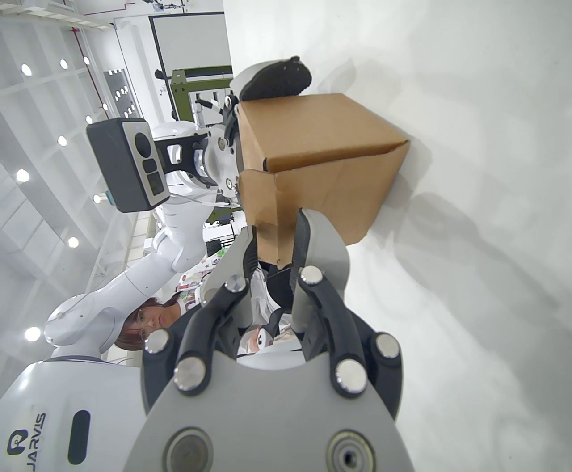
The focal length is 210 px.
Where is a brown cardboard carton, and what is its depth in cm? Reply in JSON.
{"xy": [320, 153], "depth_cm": 10.5}
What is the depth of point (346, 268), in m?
0.09
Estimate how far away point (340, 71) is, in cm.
15.7
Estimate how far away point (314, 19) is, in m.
0.17
